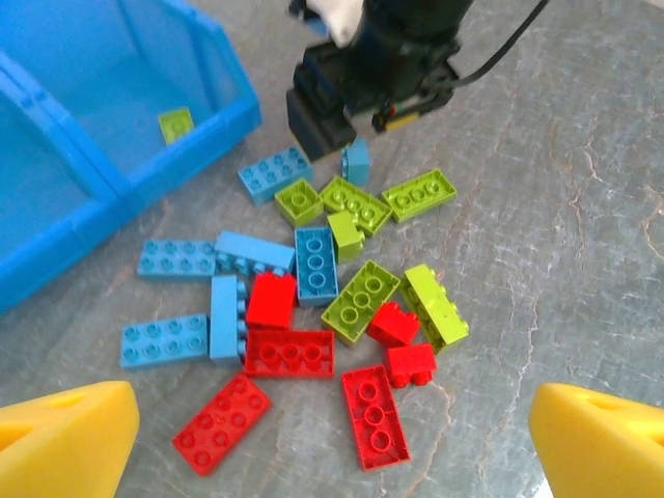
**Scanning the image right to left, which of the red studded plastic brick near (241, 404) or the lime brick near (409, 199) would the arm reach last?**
the red studded plastic brick

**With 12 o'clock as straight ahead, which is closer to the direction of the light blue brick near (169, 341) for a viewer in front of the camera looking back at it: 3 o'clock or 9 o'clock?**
3 o'clock

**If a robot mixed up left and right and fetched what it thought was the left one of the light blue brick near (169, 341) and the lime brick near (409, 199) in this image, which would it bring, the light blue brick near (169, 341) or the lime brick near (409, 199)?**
the lime brick

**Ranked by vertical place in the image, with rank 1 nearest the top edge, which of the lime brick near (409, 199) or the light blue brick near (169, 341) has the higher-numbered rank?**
the light blue brick

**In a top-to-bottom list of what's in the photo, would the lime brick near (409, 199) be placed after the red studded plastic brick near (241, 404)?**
no

